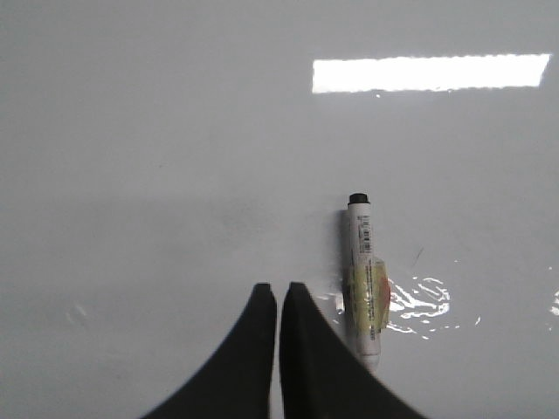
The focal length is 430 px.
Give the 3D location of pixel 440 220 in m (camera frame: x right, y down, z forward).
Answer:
(0.118, 0.021, 0.317)

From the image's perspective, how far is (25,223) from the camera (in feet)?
1.02

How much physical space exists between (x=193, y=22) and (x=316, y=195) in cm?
16.4

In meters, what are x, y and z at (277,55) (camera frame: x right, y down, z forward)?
(-0.002, -0.105, 0.332)

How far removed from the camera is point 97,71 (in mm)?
329

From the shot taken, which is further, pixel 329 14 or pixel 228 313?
pixel 329 14

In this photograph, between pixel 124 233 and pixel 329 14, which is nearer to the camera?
pixel 124 233

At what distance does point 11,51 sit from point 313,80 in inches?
9.05

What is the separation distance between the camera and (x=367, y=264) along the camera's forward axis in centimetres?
28.8

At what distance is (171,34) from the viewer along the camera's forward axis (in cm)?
33.4

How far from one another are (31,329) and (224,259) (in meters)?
0.14

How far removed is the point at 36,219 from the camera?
1.025 ft

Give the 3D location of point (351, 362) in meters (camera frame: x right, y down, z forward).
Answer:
(0.013, 0.031, 0.078)

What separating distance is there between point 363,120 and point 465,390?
0.670ft

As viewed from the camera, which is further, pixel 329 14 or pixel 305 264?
pixel 329 14

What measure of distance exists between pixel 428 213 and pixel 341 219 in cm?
6.4

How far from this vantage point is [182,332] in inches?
11.99

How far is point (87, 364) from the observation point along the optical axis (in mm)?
300

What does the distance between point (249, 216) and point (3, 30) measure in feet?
0.78

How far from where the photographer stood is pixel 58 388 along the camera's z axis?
0.30 metres

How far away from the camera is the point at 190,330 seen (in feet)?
1.00
